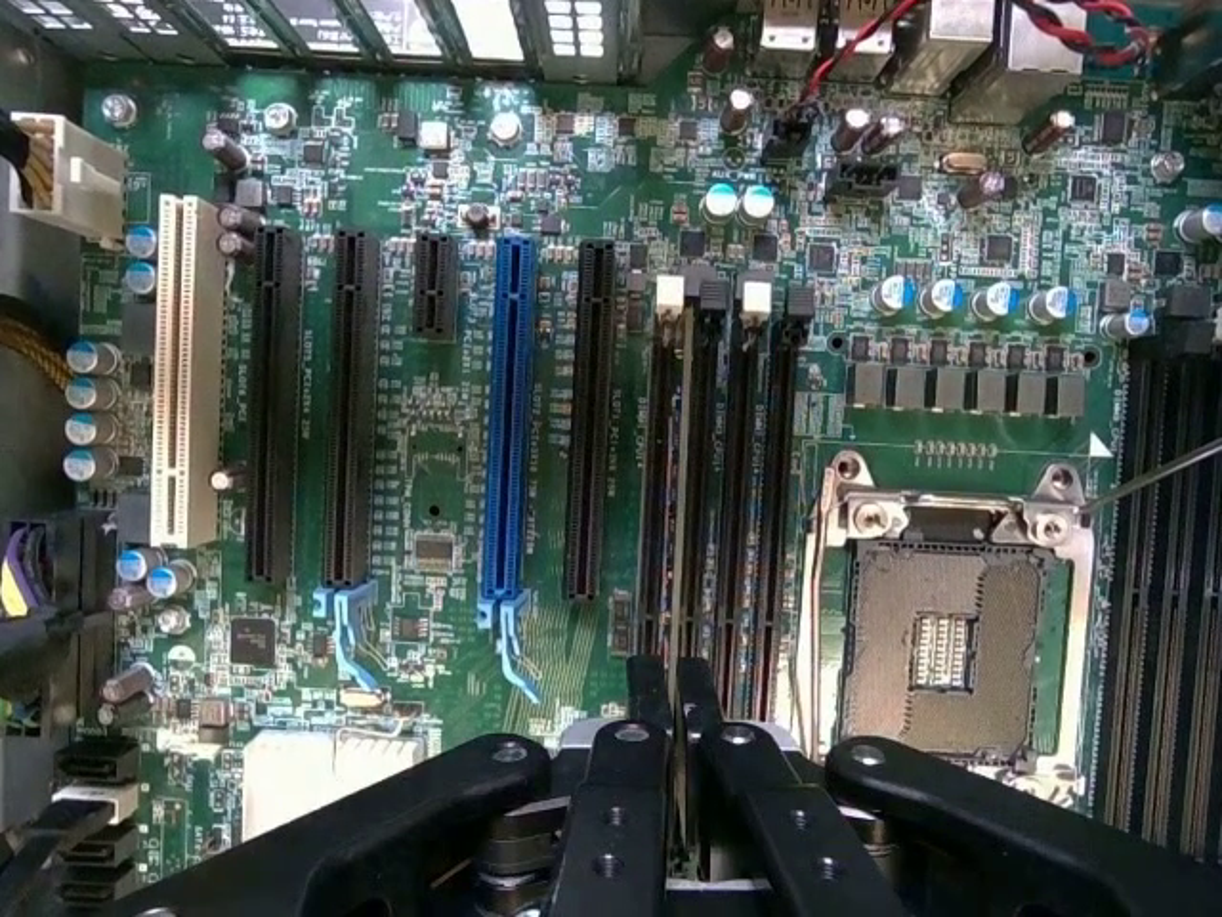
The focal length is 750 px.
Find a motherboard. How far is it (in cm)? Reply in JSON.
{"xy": [600, 377], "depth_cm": 18.8}
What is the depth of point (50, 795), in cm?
19.5
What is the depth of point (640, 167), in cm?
19.3
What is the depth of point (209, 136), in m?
0.18
